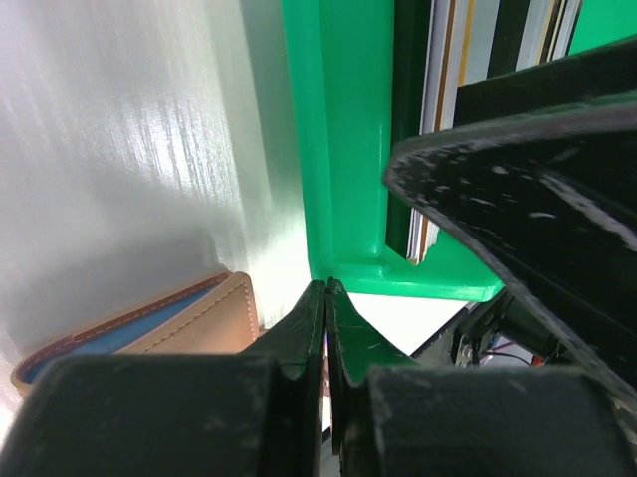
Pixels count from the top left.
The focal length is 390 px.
distant one of the point at (181, 92), the point at (520, 431): the point at (181, 92)
the point at (281, 52) distance to camera: 13.2 cm
3D distance between the point at (520, 431) and the point at (97, 69): 11.6 cm
camera-nearest of the point at (97, 69) and the point at (617, 189): the point at (617, 189)
nearer the camera, the point at (85, 115) or the point at (618, 159): the point at (618, 159)
real distance the point at (281, 52) to the point at (618, 159): 10.6 cm
the point at (85, 115)–the point at (181, 92) distance: 2.7 cm
